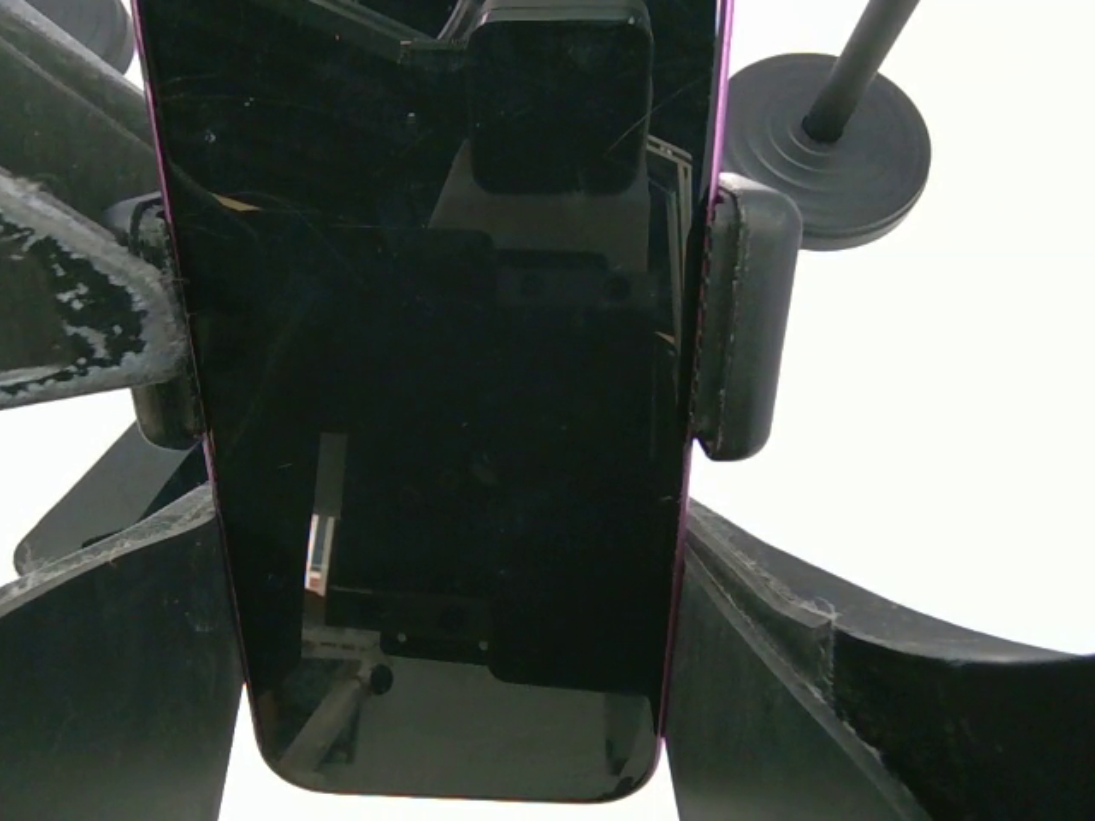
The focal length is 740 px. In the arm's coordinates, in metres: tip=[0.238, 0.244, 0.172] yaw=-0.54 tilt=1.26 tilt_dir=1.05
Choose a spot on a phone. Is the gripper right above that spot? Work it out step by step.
Phone: pixel (437, 158)
Going straight down, the gripper lands at: (452, 497)
Gap right in the picture ≈ 0.004 m
Gap up in the picture ≈ 0.021 m
Picture right, in the arm's axes = (cos(yaw), sin(yaw)) = (cos(-0.54), sin(-0.54)) = (0.858, -0.514)
Picture up, in the arm's axes = (-sin(yaw), cos(yaw)) = (0.514, 0.858)
Move = gap right × picture right + gap up × picture up = 0.004 × (0.858, -0.514) + 0.021 × (0.514, 0.858) = (0.014, 0.016) m
Goal = tip + move = (0.238, 0.244) + (0.014, 0.016) = (0.252, 0.260) m
Distance to move = √(0.014² + 0.016²) = 0.021 m
Lined up (within 0.02 m)? 0.021 ≥ 0.02, so no
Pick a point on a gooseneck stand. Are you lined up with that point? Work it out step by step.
Gooseneck stand: pixel (825, 124)
Going straight down, the gripper lands at: (452, 497)
Gap right in the picture ≈ 0.167 m
Gap up in the picture ≈ 0.217 m
Picture right, in the arm's axes = (cos(yaw), sin(yaw)) = (cos(-0.54), sin(-0.54)) = (0.858, -0.514)
Picture up, in the arm's axes = (-sin(yaw), cos(yaw)) = (0.514, 0.858)
Move = gap right × picture right + gap up × picture up = 0.167 × (0.858, -0.514) + 0.217 × (0.514, 0.858) = (0.255, 0.100) m
Goal = tip + move = (0.238, 0.244) + (0.255, 0.100) = (0.493, 0.344) m
Distance to move = √(0.255² + 0.100²) = 0.274 m
Lined up (within 0.02 m)? 0.274 ≥ 0.02, so no
